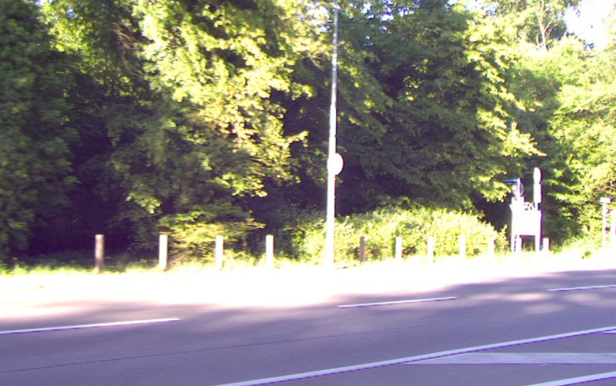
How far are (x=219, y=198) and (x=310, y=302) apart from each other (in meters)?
9.58

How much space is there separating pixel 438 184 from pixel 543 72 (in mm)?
18617

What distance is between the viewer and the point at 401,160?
30.0 metres

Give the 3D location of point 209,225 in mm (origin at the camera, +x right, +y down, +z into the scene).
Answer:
(-2796, 870, 19280)

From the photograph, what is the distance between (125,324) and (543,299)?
7720 mm

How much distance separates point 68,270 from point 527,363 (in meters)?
11.4

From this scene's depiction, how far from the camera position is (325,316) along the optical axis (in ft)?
31.7

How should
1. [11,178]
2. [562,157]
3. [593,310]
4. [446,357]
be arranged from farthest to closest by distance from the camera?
[562,157] > [11,178] > [593,310] > [446,357]

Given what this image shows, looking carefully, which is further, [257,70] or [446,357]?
[257,70]

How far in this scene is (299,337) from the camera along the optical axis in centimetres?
808

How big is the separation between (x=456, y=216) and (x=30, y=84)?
16331 millimetres

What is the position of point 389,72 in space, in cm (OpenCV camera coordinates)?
(365, -527, 3274)

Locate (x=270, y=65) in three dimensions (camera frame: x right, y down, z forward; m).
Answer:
(-1.09, -3.39, 19.47)

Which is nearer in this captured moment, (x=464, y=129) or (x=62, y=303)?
(x=62, y=303)

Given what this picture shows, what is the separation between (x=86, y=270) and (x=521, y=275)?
10.3 metres

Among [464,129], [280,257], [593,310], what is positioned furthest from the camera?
[464,129]

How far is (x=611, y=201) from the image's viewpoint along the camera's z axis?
137 ft

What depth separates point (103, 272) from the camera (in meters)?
15.0

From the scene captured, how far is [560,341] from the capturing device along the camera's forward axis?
8.72 metres

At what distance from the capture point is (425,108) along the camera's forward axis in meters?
29.5

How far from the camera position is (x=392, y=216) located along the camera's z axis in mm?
24984

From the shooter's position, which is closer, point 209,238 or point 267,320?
point 267,320

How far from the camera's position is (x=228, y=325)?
8.60 meters
